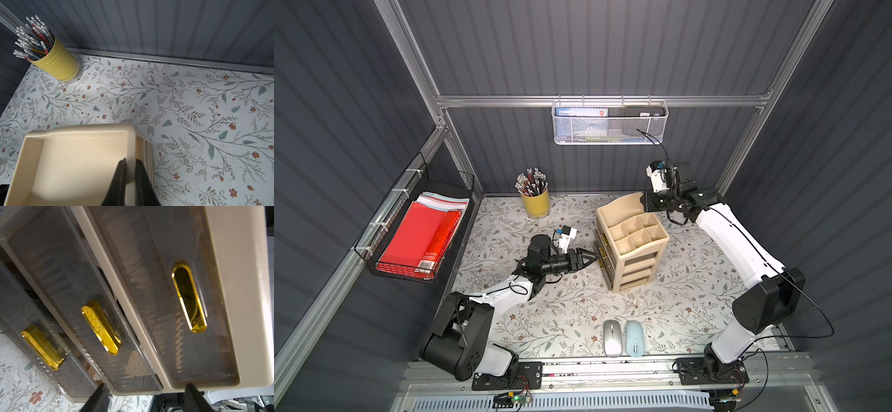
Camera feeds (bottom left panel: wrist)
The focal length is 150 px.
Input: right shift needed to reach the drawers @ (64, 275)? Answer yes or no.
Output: no
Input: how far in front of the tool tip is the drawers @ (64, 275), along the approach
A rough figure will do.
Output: Roughly 5cm ahead of the tips.
